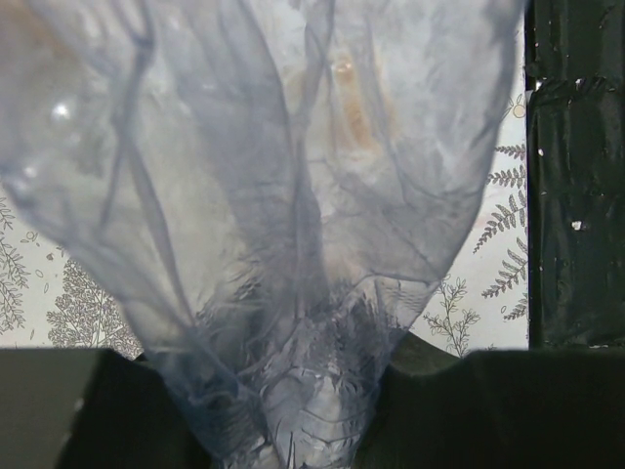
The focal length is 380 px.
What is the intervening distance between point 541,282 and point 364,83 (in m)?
0.173

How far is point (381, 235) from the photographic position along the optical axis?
247 mm

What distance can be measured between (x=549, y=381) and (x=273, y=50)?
0.268 meters

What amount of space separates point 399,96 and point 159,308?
0.218 m

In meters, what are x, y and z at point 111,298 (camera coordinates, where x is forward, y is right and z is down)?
(0.280, -0.142, 0.044)

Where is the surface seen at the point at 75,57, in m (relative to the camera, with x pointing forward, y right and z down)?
(0.277, -0.168, -0.132)

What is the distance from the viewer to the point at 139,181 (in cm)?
27.1

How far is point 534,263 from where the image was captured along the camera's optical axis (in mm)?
247

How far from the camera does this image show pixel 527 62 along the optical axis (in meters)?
0.249

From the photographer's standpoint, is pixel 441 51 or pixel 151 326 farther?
pixel 151 326

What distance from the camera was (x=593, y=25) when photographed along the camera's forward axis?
0.808 ft

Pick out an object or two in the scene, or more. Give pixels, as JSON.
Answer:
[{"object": "crumpled clear bottle", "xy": [292, 215]}]

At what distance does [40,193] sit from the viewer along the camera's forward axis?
28.5 cm

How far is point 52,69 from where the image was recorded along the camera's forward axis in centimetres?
28.1

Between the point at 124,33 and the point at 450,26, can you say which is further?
the point at 124,33

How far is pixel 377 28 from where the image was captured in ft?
0.805

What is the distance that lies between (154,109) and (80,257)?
0.398 feet
